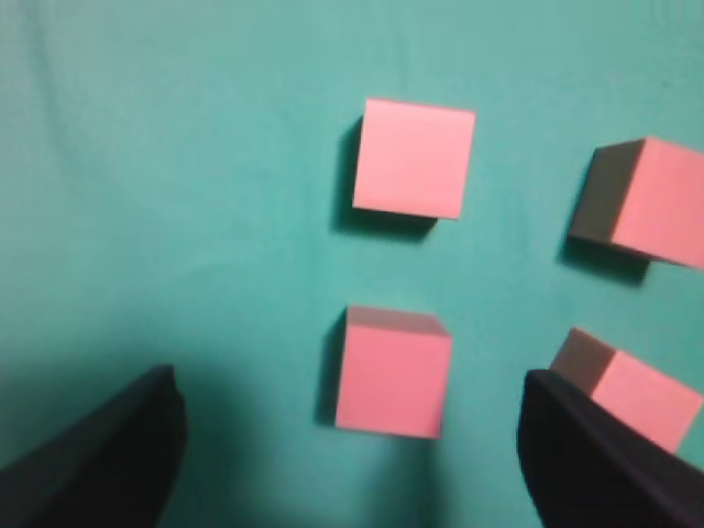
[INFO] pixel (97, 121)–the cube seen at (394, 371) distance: 0.123 metres.
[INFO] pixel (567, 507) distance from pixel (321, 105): 0.132 metres.
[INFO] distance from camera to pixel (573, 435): 0.089 metres.
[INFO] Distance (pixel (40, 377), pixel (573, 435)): 0.171 metres.
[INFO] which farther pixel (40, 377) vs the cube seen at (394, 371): Pixel (40, 377).
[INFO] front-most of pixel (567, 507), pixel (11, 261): Pixel (567, 507).
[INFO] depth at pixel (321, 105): 0.176 metres.
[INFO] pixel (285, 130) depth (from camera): 0.177 metres.
